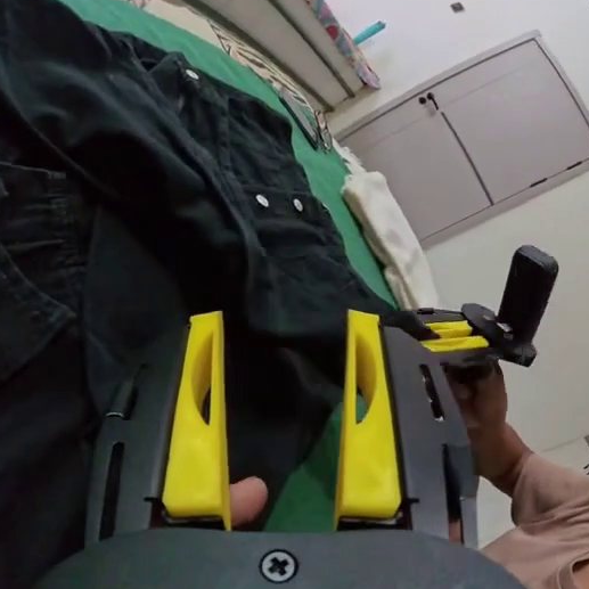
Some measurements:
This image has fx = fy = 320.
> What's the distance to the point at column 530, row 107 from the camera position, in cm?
Approx. 186.9 cm
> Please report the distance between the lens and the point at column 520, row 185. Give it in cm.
Approx. 205.4 cm
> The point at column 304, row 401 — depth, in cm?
Approx. 26.1 cm
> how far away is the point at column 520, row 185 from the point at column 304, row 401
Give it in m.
Approx. 2.666 m
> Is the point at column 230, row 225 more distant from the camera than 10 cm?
Yes
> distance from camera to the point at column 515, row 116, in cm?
Approx. 194.2 cm
